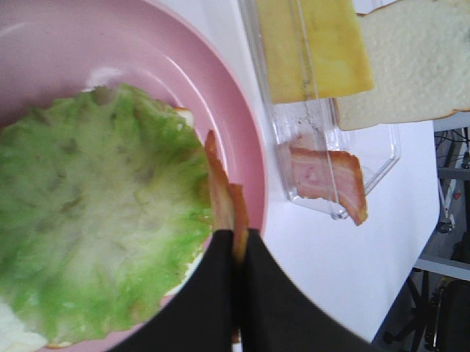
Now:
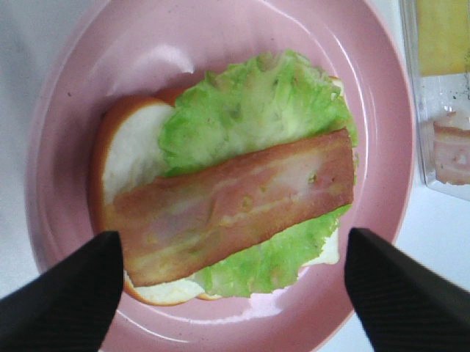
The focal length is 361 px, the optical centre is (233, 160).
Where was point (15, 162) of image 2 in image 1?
out of view
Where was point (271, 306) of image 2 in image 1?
hidden
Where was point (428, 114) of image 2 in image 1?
[283, 137]
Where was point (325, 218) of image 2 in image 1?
[188, 245]
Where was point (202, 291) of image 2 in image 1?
[46, 342]
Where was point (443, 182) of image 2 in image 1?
[302, 197]
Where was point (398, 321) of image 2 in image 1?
on the gripper
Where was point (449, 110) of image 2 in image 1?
[297, 133]
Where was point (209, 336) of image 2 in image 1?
out of view
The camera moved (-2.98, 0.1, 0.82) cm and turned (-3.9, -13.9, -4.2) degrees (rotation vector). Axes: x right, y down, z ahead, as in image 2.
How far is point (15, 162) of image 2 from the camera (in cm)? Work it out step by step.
In image 1: out of view, so can't triangulate
Depth ~ 14.4 cm
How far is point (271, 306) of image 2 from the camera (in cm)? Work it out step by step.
In image 1: hidden, so can't triangulate
Depth ~ 21.3 cm
